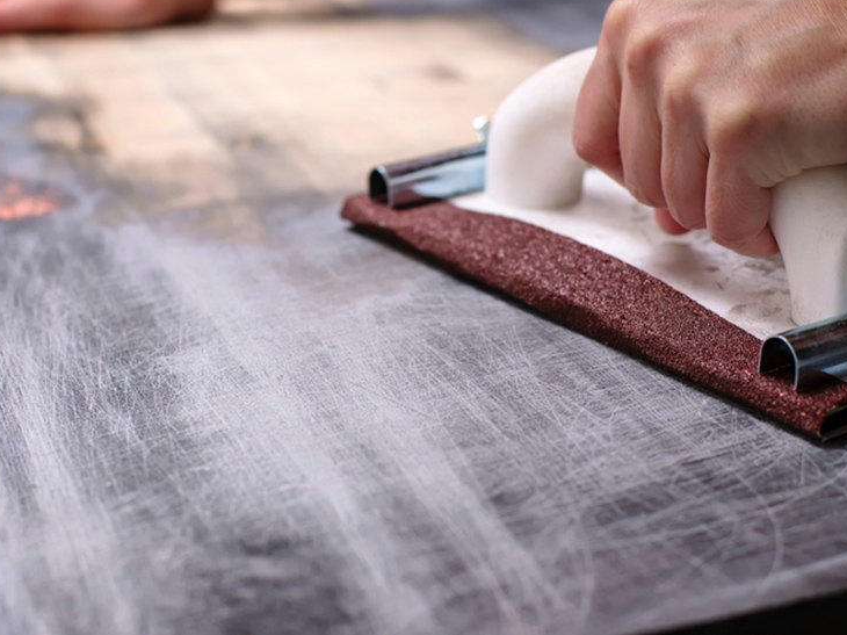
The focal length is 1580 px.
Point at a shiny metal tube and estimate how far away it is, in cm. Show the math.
Position in the image: (428, 178)
Edge pixels: (368, 190), (484, 165)
Span in the image = √((484 − 368)² + (190 − 165)²) = 119 px
Actual span ≈ 4.8 cm
Depth = focal length × actual span / span in the image = 1580 × 4.8 / 119 = 63.7 cm
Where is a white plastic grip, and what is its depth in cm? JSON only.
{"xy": [802, 204], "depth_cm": 53.0}
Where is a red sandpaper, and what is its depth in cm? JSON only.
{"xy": [601, 303], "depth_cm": 55.1}
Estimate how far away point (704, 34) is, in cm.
53.4
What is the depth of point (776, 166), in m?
0.526
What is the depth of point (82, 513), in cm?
47.1
